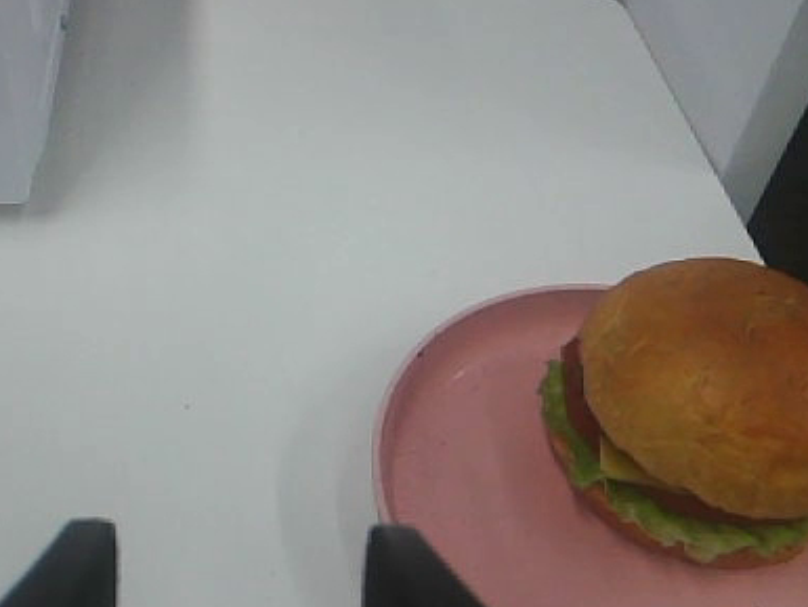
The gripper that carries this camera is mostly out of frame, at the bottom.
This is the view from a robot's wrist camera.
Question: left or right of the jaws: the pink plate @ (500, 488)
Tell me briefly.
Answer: Right, I think.

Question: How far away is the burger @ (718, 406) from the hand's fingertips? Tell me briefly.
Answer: 25.9 centimeters.

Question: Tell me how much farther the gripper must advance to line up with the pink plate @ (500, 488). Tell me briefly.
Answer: Roughly 25.4 centimeters.

